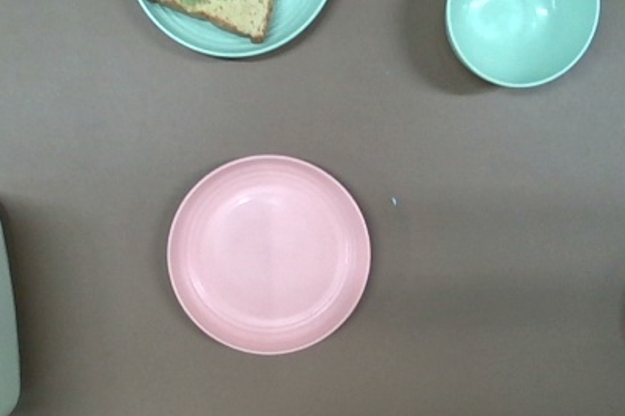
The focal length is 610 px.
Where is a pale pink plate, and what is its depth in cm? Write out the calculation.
Location: (270, 254)
Edge pixels: (167, 255), (371, 255)
Size in the image = 371 - 167 = 204 px
Real size ≈ 20.4 cm
Distance = focal length * real size / size in the image = 610 * 20.4 / 204 = 61.0 cm
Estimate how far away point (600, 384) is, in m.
0.634
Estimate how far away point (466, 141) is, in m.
0.599
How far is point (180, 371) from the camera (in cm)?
63.8
